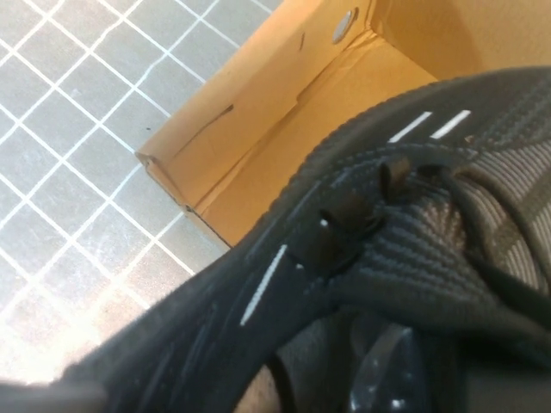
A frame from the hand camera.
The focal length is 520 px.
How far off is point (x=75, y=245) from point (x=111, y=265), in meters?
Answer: It comes to 0.031 metres.
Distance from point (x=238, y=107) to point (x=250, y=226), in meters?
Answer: approx 0.104 metres
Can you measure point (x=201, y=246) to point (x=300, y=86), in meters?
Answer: Around 0.135 metres, point to point.
